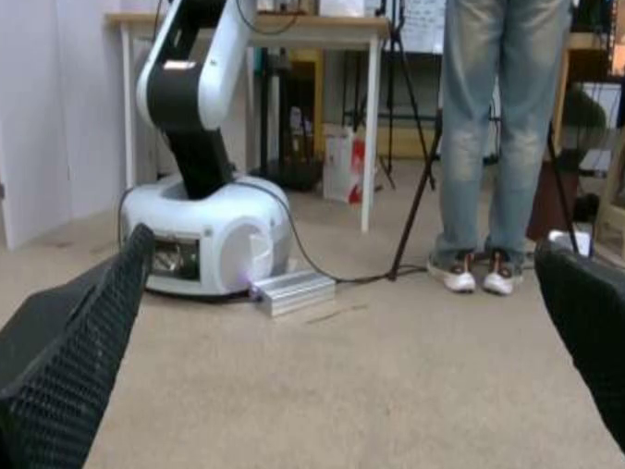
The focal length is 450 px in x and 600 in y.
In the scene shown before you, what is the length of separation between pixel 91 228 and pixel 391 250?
3.951 feet

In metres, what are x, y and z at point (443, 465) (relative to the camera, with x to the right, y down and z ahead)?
(0.228, 0.304, 0.768)

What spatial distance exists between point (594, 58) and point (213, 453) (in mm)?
2039

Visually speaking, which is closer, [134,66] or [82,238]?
[82,238]

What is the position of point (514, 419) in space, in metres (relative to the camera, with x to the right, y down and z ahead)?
(0.403, 0.277, 0.878)

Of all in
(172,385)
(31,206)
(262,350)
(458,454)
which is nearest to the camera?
(458,454)

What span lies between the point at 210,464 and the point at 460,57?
103.3 cm

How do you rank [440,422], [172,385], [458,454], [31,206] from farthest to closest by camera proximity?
1. [31,206]
2. [172,385]
3. [440,422]
4. [458,454]

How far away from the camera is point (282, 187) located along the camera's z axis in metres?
2.469

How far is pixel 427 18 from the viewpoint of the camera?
129.16 inches

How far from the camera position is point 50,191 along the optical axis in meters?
1.772

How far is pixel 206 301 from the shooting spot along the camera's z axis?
1.291 metres

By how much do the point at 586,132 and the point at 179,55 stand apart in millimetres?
2149

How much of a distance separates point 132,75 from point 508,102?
150.0 centimetres

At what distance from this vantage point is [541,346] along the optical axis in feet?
3.666

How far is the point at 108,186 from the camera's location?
6.689 ft

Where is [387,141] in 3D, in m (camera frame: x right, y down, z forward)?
(0.542, -0.500, 3.259)

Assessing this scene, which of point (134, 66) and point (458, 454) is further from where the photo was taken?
point (134, 66)

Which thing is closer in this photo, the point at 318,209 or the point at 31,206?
the point at 31,206

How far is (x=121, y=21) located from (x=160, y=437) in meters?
1.513

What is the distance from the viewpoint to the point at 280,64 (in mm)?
2583

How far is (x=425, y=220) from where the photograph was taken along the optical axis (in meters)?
2.017

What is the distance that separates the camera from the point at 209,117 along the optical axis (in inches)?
46.71
